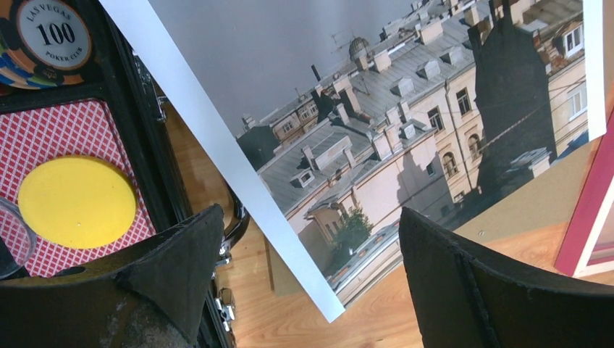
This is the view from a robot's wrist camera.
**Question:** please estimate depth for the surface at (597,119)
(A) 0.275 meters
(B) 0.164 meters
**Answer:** A

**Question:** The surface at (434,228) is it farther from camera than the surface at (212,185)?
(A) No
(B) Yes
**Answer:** A

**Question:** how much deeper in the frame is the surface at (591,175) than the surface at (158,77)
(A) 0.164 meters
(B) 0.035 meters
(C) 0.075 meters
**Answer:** A

